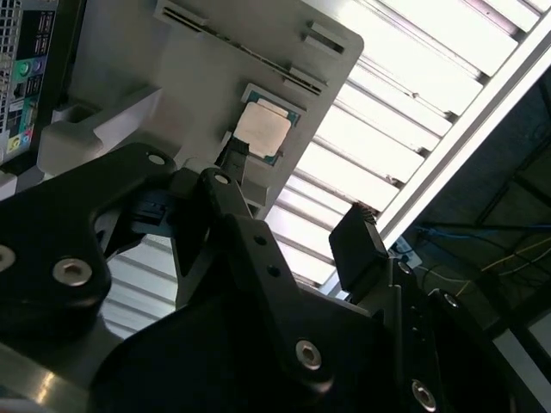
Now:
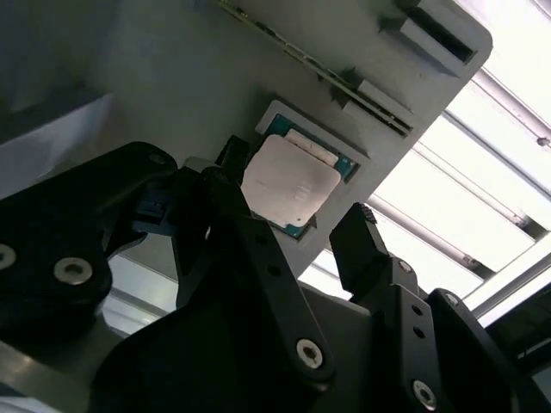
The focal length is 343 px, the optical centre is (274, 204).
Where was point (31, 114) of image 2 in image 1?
[130, 98]
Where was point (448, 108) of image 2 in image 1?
[349, 78]
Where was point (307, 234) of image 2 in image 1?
[278, 161]
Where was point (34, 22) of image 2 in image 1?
[121, 55]
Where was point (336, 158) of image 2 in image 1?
[287, 113]
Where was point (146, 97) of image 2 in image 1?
[180, 89]
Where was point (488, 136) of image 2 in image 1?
[378, 93]
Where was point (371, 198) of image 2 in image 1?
[314, 138]
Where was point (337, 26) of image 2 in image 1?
[278, 40]
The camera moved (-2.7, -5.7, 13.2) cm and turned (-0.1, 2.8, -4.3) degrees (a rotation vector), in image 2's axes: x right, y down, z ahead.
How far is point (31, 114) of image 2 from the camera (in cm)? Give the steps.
In image 1: (130, 98)
Lens distortion: small
With the camera's turn undone = (130, 98) rotated by (0.1, -2.8, 4.3) degrees = (118, 84)
Disparity in x = 118 - 31 = 87 px
Pixels from centre = 118 - 274 = -156 px
Depth = (focal length * move right - pixels from centre * move ahead) / disparity = (343 * (-2.7) - (-156) * 13.2) / 87 = (-926.1 - (-2059.2)) / 87 = 1133.1 / 87 = 13.0 cm
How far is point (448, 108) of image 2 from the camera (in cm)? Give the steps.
In image 1: (349, 78)
Lens distortion: small
With the camera's turn undone = (349, 78) rotated by (0.1, -2.8, 4.3) degrees = (341, 84)
Disparity in x = 341 - 448 = -107 px
Pixels from centre = 341 - 274 = 67 px
Depth = (focal length * move right - pixels from centre * move ahead) / disparity = (343 * (-2.7) - 67 * 13.2) / (-107) = (-926.1 - 884.4) / (-107) = -1810.5 / (-107) = 16.9 cm
